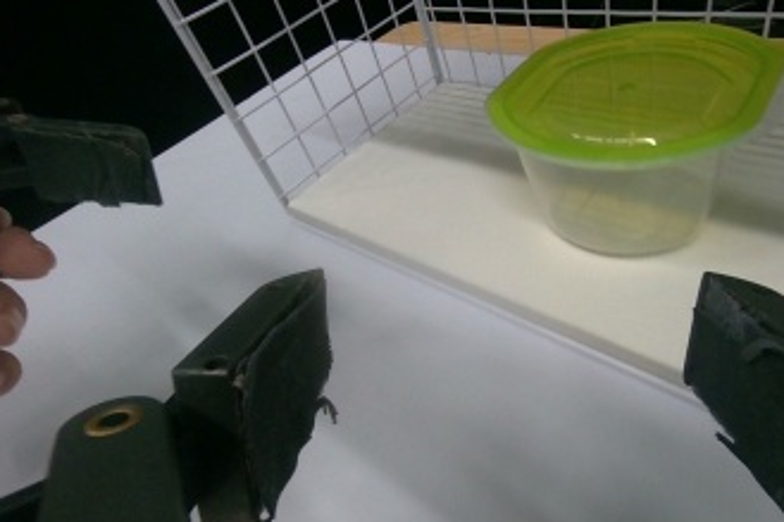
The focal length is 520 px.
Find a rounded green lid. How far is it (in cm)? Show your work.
Position in the image: (644, 87)
Edge pixels: (489, 102), (776, 84)
Apparent size = √((776 - 489)² + (102 - 84)²) = 288 px
True size ≈ 10.2 cm
Distance from the camera = focal length × true size / apparent size = 520 × 10.2 / 288 = 18.4 cm
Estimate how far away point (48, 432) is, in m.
0.248
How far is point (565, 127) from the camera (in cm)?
18.9
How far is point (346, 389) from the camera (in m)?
0.225
